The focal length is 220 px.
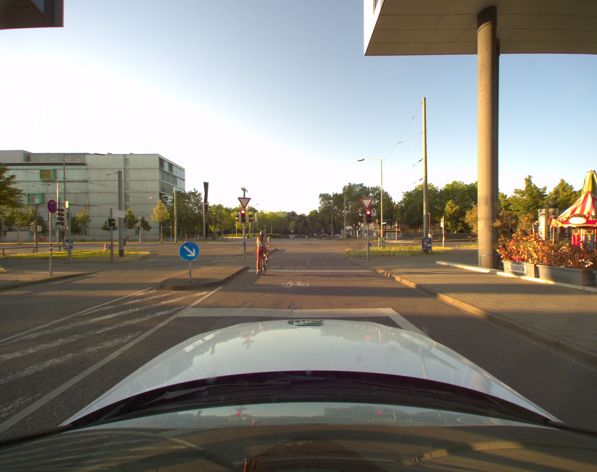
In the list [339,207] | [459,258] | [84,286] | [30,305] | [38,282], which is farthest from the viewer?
[339,207]

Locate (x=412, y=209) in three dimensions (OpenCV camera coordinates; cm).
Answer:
(2935, -660, 5977)

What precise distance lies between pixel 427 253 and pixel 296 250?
38.3 feet

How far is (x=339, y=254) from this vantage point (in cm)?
1864

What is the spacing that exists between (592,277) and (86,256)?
26568mm

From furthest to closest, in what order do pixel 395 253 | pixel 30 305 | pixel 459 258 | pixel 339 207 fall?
pixel 339 207, pixel 395 253, pixel 459 258, pixel 30 305

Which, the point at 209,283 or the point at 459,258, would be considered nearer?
the point at 209,283

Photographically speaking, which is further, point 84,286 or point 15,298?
point 84,286

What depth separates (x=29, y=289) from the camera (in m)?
7.46

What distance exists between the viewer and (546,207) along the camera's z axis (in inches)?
950

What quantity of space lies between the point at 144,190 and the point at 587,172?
85.5 m

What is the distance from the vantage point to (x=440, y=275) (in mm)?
7745

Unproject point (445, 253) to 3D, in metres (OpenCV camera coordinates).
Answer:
(10.71, 1.42, 16.72)

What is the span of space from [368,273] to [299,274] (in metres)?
2.91

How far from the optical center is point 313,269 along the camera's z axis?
10390 mm

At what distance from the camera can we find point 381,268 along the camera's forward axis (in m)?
9.96

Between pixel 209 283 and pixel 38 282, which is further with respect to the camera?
pixel 38 282

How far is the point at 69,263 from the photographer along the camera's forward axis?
13984 mm

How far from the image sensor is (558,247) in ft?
20.5

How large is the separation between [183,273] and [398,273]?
888 cm

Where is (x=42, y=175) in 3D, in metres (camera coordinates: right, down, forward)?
(-78.91, -17.56, 67.70)

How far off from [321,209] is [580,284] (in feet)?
210

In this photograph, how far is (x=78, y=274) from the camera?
10147 mm
